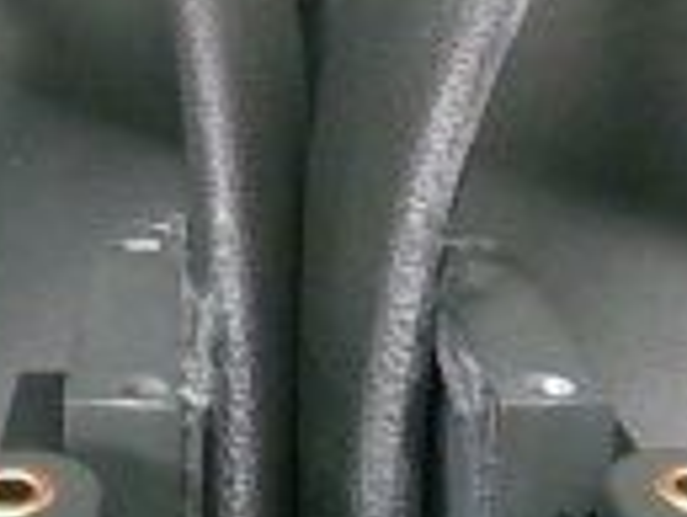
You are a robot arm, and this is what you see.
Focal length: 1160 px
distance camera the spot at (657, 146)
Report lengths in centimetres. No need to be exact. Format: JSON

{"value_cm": 19}

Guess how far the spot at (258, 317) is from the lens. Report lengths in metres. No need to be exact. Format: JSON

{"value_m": 0.09}

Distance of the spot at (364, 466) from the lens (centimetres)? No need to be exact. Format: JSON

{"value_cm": 9}

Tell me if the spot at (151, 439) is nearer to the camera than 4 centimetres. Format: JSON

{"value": false}

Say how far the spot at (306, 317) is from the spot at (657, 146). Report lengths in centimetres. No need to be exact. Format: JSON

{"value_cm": 12}

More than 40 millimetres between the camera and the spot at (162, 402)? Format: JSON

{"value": true}

